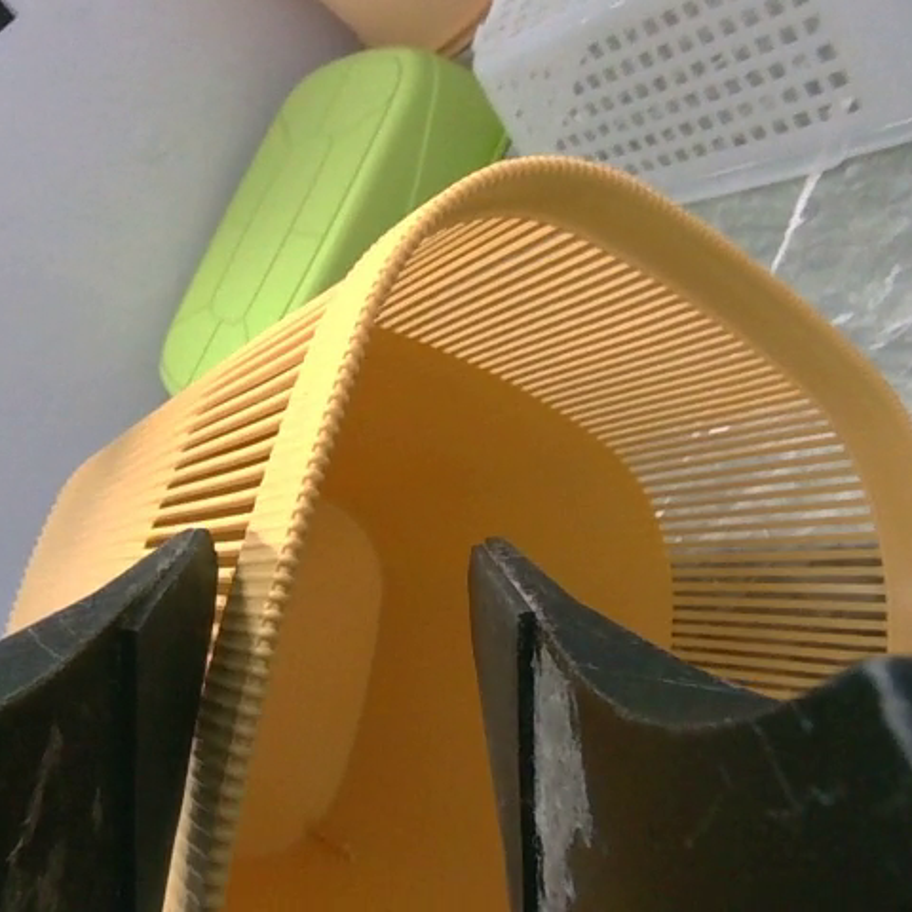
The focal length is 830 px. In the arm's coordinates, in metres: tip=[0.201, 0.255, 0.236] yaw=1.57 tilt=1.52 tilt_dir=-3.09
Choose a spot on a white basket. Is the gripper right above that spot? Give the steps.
White basket: pixel (721, 95)
Where the gripper would land: (872, 775)
Offset right in the image ≈ 0.052 m (as if seen from straight overhead; perspective puts the point's pixel left of the landing spot)
Offset up in the image ≈ 0.283 m
Image right, in the arm's axes = (cos(yaw), sin(yaw)) = (cos(1.57), sin(1.57)) = (0.001, 1.000)
Image up, in the arm's axes = (-sin(yaw), cos(yaw)) = (-1.000, 0.001)
Move = offset right × image right + offset up × image up = 0.052 × (0.001, 1.000) + 0.283 × (-1.000, 0.001) = (-0.283, 0.052) m
New position = tip + move = (0.201, 0.255) + (-0.283, 0.052) = (-0.082, 0.307) m
Distance to move = √((-0.283)² + 0.052²) = 0.288 m
Lined up (within 0.02 m)? 0.288 ≥ 0.02, so no
